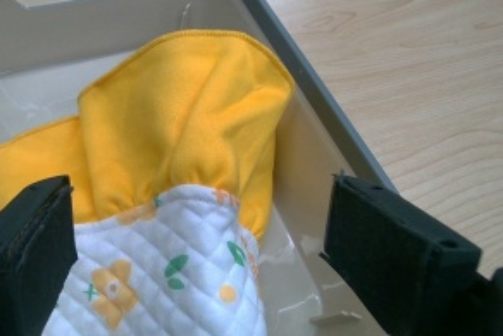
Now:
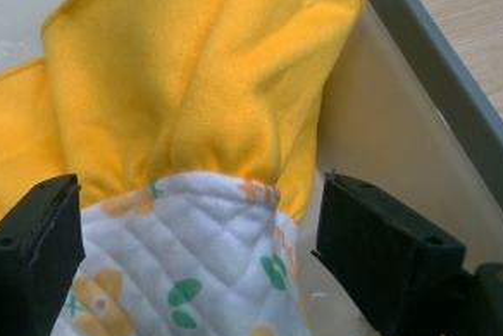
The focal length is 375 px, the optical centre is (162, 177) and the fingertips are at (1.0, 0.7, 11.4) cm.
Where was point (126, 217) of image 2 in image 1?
[135, 224]
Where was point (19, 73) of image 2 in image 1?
[57, 125]
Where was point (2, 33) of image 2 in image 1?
[37, 98]
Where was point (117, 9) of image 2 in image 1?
[136, 85]
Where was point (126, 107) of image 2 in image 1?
[138, 149]
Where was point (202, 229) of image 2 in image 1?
[189, 221]
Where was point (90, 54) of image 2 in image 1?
[114, 113]
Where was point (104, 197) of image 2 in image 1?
[118, 211]
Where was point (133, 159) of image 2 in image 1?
[142, 184]
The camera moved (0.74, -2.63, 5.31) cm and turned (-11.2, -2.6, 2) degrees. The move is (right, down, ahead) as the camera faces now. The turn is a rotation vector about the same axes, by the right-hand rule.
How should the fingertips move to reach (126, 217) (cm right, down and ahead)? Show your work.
In image 1: (135, 224)
Lens distortion: small
With the camera's turn undone = (135, 224) rotated by (11.2, 2.6, -2) degrees = (153, 151)
Parallax in y = 151 - 217 = -66 px
Pixels from centre = 151 - 177 = -26 px
Depth = (focal length × move down - pixels from centre × move ahead) / parallax = (375 × (-2.63) - (-26) × 5.31) / (-66) = (-986.25 - (-138.06)) / (-66) = -848.19 / (-66) = 12.9 cm
Right of the camera = (x - centre x) × depth / focal length = (126 - 162) × 12.9 / 375 = -1.2 cm
Down from the camera = (y - centre y) × depth / focal length = (217 - 177) × 12.9 / 375 = 1.4 cm
From the fingertips = (right, down, depth) - fingertips = (-1.2, 1.4, 12.9) - (1.0, 0.7, 11.4) = (-2.2, 0.7, 1.5) cm
Between the fingers? maybe
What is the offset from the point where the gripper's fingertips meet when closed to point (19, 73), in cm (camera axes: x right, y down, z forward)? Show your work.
In image 1: (57, 125)
Lens distortion: small
With the camera's turn undone = (57, 125) rotated by (11.2, 2.6, -2) degrees = (68, 52)
Parallax in x = 68 - 19 = 49 px
Pixels from centre = 68 - 162 = -94 px
Depth = (focal length × move right - pixels from centre × move ahead) / parallax = (375 × 0.74 - (-94) × 5.31) / 49 = (277.5 - (-499.14)) / 49 = 776.64 / 49 = 15.8 cm
Right of the camera = (x - centre x) × depth / focal length = (19 - 162) × 15.8 / 375 = -6.0 cm
Down from the camera = (y - centre y) × depth / focal length = (73 - 177) × 15.8 / 375 = -4.4 cm
From the fingertips = (right, down, depth) - fingertips = (-6.0, -4.4, 15.8) - (1.0, 0.7, 11.4) = (-7.0, -5.1, 4.4) cm
Between the fingers? no
